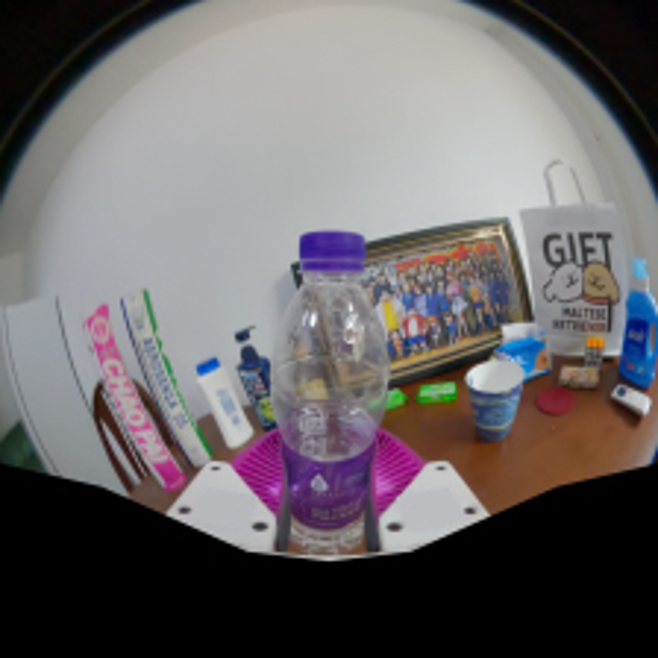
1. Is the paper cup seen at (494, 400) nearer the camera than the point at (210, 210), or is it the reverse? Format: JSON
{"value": "paper cup seen at (494, 400)"}
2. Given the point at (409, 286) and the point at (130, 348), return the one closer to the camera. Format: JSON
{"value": "point at (409, 286)"}
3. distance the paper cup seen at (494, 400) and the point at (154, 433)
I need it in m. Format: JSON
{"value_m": 0.569}
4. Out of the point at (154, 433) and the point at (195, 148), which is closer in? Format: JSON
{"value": "point at (154, 433)"}
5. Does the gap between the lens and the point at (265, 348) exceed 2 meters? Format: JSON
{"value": false}
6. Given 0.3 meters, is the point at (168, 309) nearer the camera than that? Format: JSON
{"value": false}
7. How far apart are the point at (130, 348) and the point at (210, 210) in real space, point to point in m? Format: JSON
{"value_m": 0.540}
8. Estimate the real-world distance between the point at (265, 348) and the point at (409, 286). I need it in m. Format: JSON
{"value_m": 0.403}
